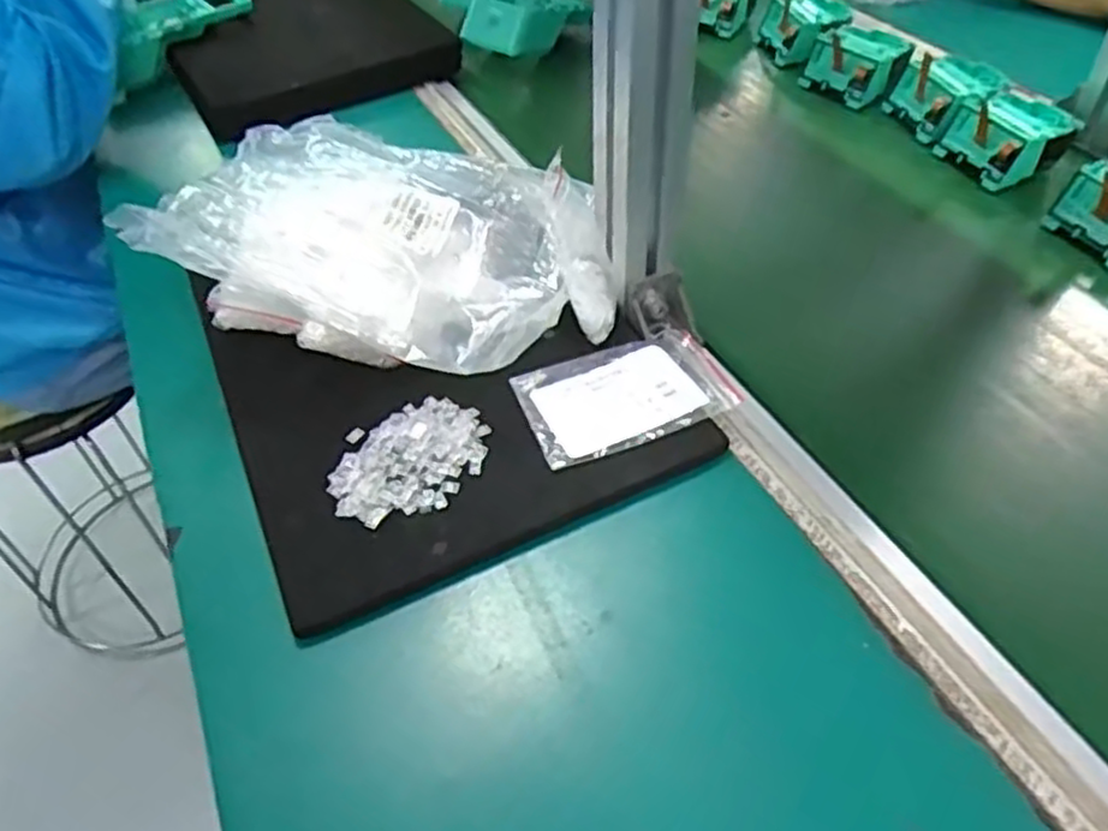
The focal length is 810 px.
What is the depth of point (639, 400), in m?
0.479
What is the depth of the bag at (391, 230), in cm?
53.5
